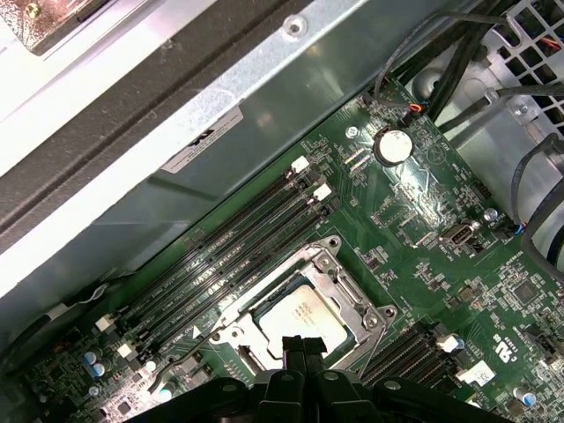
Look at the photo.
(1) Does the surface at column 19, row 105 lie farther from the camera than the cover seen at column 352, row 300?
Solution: Yes.
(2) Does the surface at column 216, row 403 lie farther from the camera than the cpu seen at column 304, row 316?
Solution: No.
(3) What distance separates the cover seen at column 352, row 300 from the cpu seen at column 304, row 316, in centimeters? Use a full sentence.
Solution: Going straight from the cover seen at column 352, row 300 to the cpu seen at column 304, row 316 covers 3 centimeters.
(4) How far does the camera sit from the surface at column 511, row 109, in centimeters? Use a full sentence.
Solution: The camera is separated from the surface at column 511, row 109 by 23 centimeters.
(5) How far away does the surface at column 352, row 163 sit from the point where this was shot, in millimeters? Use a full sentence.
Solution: The depth of the surface at column 352, row 163 is 218 millimeters.
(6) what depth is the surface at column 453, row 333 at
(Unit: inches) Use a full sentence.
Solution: From the viewpoint of this photo, the surface at column 453, row 333 is 8 inches away.
